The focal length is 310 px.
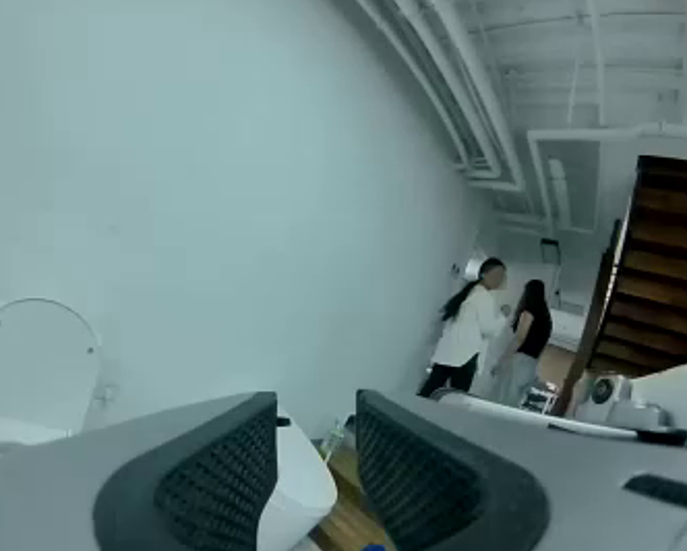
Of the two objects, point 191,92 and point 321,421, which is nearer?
point 191,92

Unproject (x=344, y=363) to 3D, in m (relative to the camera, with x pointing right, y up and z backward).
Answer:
(0.011, -0.584, -2.044)

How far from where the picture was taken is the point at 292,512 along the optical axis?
3.330ft

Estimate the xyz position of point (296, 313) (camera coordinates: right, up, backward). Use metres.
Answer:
(-0.246, -0.207, -1.647)

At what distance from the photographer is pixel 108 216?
0.907 metres

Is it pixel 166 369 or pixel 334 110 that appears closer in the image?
pixel 166 369

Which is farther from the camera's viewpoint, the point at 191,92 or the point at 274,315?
the point at 274,315

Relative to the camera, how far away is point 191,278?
1191 millimetres

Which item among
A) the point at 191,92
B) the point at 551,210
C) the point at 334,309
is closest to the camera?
the point at 191,92

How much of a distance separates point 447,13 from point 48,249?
79.13 inches

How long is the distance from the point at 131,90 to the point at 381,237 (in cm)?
158.7

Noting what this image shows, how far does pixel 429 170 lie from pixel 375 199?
0.677m

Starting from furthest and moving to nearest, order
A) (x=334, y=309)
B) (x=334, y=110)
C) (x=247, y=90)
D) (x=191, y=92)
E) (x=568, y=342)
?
(x=568, y=342) → (x=334, y=309) → (x=334, y=110) → (x=247, y=90) → (x=191, y=92)

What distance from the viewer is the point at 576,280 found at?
331.2 centimetres

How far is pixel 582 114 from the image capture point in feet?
5.923

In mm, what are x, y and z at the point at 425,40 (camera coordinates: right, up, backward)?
(475, 1278, -1429)

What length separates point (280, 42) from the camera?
118.7 cm

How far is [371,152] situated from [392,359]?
1.584 meters

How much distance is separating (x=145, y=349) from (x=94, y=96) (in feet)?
3.194

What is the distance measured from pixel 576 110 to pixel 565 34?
0.634 meters

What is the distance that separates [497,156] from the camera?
2.339 metres

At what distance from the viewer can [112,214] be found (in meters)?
0.917

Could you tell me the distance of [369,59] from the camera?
5.237ft
